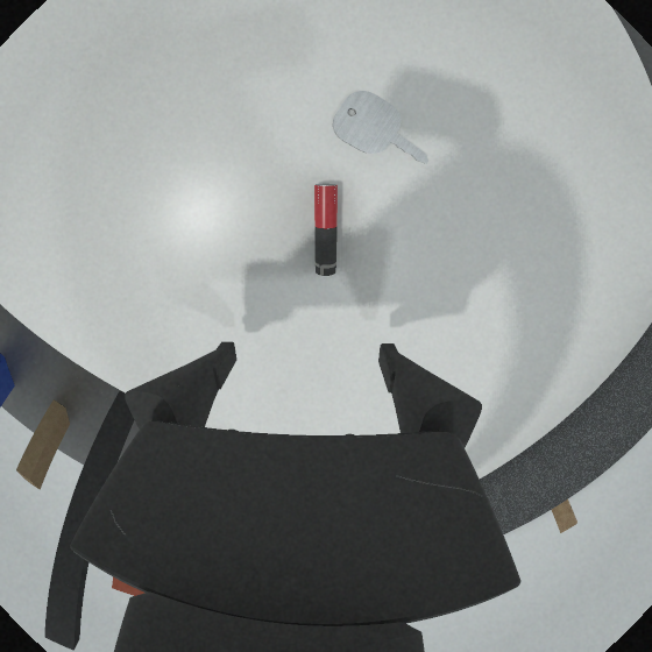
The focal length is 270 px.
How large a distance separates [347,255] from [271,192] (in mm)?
50

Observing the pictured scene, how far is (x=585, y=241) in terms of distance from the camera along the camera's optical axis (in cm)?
12.9

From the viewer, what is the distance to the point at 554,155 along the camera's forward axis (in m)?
0.096

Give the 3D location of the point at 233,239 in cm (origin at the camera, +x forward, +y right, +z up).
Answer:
(12.4, -4.7, 4.4)

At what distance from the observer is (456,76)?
0.255 ft

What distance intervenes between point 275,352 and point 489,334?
0.155 meters

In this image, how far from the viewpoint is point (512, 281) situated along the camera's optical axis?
0.148m

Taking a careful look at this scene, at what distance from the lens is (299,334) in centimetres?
16.1

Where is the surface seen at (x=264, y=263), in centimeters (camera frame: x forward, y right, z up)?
(13.3, -3.2, 3.2)

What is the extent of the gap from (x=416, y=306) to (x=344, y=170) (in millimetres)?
89

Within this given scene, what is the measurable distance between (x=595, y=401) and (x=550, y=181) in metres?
0.426

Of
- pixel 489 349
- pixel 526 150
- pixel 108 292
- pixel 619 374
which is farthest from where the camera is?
pixel 619 374

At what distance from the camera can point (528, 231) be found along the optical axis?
0.416 ft

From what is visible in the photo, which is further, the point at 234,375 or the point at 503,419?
the point at 503,419

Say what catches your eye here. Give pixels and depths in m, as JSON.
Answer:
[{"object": "key", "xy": [371, 126], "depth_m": 0.094}, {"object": "battery", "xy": [325, 228], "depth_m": 0.115}]

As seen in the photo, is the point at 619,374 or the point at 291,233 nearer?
the point at 291,233

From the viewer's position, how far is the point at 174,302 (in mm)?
141

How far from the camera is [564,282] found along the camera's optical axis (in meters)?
0.149
